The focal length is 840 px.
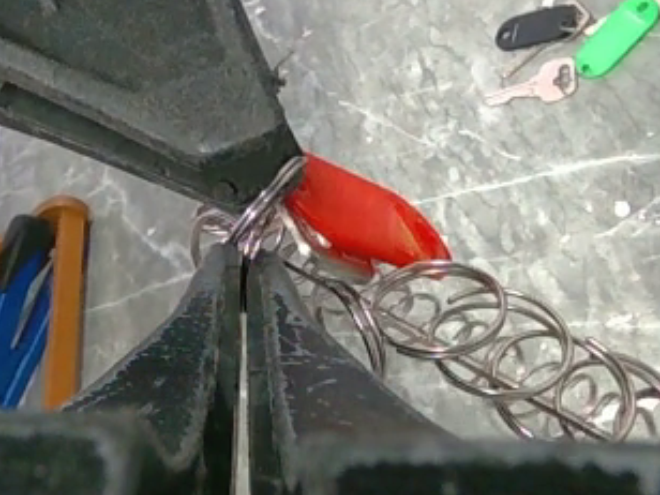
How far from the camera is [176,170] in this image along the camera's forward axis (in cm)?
12.6

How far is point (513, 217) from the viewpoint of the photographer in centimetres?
42.8

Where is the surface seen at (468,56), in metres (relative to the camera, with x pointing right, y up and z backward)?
(0.080, 0.112, -0.490)

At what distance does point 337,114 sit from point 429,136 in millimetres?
82

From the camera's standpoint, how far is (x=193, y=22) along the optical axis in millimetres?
111

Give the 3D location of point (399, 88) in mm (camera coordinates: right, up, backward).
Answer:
(42, 98, -517)

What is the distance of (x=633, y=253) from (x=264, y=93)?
305 mm

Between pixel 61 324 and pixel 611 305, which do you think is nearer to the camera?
pixel 611 305

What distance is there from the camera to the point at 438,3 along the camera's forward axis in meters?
0.524

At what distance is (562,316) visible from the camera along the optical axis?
0.391m

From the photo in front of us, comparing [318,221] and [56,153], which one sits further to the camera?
[56,153]

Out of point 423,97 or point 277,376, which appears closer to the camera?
point 277,376

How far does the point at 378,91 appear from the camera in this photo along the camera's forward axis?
0.530 metres

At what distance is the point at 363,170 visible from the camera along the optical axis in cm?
51.1

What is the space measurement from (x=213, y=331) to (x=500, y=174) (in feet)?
1.167

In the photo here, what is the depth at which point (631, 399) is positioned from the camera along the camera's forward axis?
347 mm

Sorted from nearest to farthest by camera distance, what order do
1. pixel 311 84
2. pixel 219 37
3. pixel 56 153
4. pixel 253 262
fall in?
pixel 219 37 → pixel 253 262 → pixel 311 84 → pixel 56 153

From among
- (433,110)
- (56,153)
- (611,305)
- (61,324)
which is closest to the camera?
(611,305)

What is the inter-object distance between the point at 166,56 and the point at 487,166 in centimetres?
35.8

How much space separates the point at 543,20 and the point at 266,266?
370 millimetres

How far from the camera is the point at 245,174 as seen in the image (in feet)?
0.394

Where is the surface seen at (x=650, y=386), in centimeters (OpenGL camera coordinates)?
(12.6, -5.4, -34.8)

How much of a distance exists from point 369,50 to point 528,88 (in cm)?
13.4
